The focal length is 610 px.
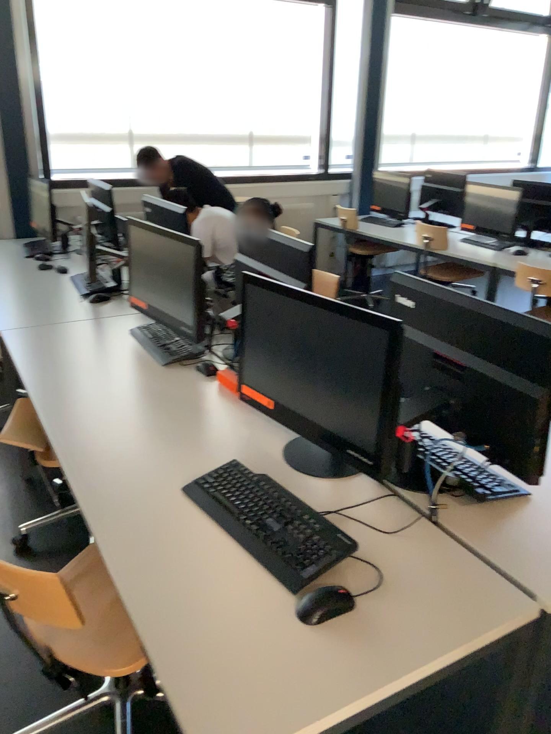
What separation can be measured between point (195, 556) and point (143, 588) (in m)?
0.13

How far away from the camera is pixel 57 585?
126cm

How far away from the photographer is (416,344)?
1578mm

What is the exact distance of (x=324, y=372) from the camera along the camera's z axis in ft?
4.99

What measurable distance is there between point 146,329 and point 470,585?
5.91 feet

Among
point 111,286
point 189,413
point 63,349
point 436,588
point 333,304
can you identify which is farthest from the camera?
point 111,286

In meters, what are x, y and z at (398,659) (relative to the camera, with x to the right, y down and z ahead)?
(0.22, 0.52, 1.06)

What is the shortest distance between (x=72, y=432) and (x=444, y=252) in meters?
3.48

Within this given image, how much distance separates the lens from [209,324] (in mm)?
2357

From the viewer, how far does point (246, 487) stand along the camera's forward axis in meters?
1.50

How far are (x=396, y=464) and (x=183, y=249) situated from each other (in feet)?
4.07

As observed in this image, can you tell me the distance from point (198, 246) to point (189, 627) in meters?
1.48

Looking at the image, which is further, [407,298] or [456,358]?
[407,298]

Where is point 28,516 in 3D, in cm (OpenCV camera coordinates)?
(-106, 68, 264)

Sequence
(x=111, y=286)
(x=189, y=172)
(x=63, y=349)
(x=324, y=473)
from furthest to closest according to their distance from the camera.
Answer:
(x=189, y=172) > (x=111, y=286) > (x=63, y=349) > (x=324, y=473)

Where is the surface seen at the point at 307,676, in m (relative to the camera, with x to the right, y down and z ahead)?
(0.05, 0.53, 1.02)

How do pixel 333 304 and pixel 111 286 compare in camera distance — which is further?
pixel 111 286

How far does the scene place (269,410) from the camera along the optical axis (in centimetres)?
189

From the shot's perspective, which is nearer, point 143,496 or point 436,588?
point 436,588

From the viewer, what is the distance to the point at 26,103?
440cm

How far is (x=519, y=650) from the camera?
124cm

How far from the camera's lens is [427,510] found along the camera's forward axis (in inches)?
58.0

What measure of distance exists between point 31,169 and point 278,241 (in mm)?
2935
